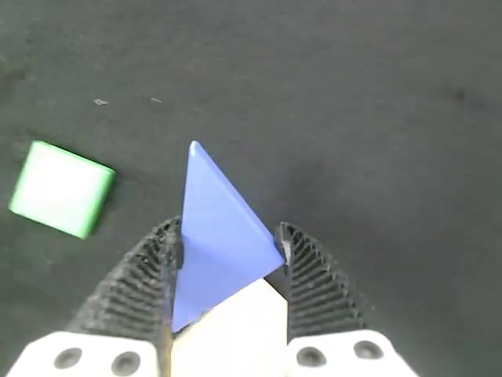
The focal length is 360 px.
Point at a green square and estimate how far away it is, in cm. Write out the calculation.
Location: (61, 188)
Opposite edges: (47, 225), (76, 154)
Span in the image = √((76 - 47)² + (225 - 154)²) = 77 px
Physical span ≈ 3.6 cm
Distance = focal length × physical span / span in the image = 360 × 3.6 / 77 = 16.8 cm
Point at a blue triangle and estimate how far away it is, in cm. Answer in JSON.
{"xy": [213, 200], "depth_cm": 11.5}
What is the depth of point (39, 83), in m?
0.16
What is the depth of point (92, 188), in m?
0.17
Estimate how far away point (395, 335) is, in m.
0.20
